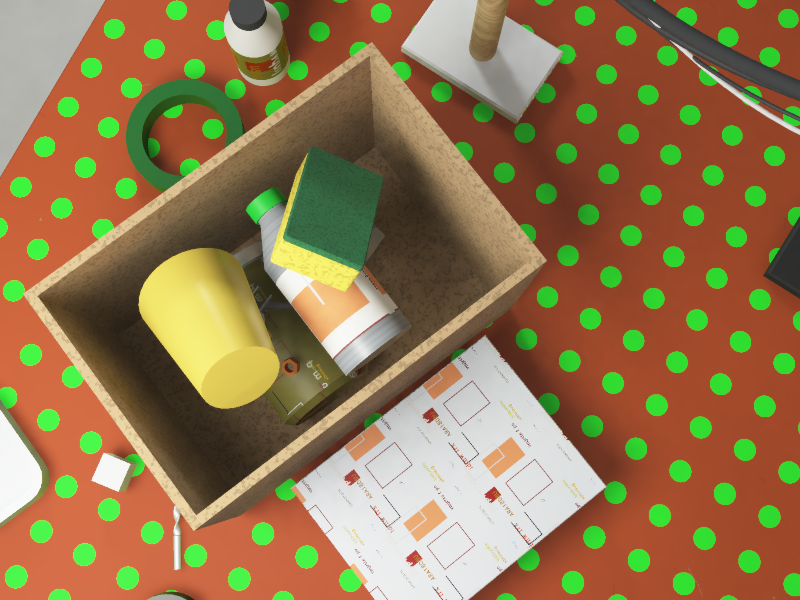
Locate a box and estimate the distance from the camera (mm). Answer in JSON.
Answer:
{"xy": [449, 483], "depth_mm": 856}

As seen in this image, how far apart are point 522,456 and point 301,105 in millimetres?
338

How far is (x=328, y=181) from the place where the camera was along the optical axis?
2.474 feet

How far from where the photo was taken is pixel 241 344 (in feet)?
2.328

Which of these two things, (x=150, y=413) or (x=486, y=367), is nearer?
(x=150, y=413)

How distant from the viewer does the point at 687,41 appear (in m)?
0.729

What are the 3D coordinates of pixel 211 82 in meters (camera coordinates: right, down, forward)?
(-0.175, -0.202, 0.972)

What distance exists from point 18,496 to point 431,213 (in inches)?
17.19

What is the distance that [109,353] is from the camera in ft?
2.694

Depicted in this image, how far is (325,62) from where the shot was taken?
97.6cm

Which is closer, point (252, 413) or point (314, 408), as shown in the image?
point (314, 408)

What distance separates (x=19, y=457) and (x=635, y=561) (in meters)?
0.543

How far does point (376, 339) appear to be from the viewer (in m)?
0.757

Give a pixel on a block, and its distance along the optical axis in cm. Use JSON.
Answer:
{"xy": [114, 472], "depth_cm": 89.1}

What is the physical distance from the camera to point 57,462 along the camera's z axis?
91.6cm

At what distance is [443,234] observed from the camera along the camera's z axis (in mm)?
948

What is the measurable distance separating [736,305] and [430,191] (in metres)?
0.301

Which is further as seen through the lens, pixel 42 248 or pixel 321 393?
pixel 42 248

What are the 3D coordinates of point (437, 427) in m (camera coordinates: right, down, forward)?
(0.031, 0.105, 0.863)
